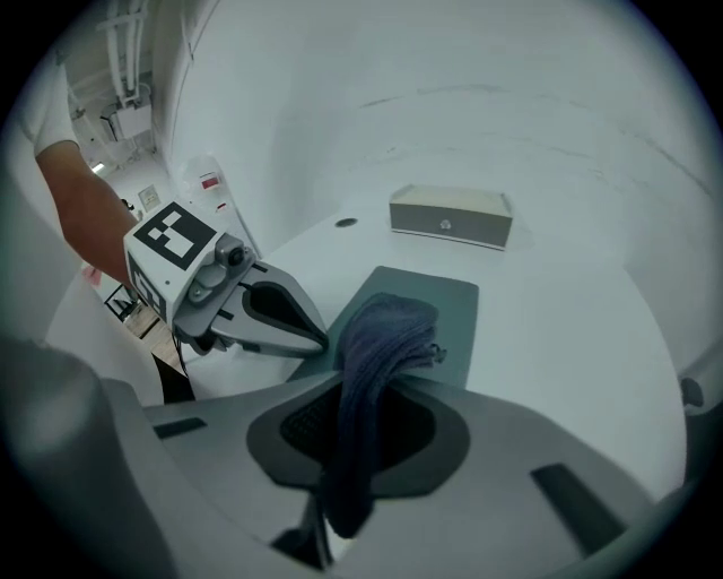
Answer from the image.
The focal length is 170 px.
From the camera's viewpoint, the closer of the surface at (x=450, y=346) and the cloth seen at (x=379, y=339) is the cloth seen at (x=379, y=339).
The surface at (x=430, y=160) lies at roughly thirty-three centimetres from the camera.
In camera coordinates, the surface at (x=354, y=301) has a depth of twenty-two centimetres.
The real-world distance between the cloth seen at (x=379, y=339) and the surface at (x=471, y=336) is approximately twelve centimetres.
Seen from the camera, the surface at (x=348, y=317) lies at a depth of twenty centimetres.
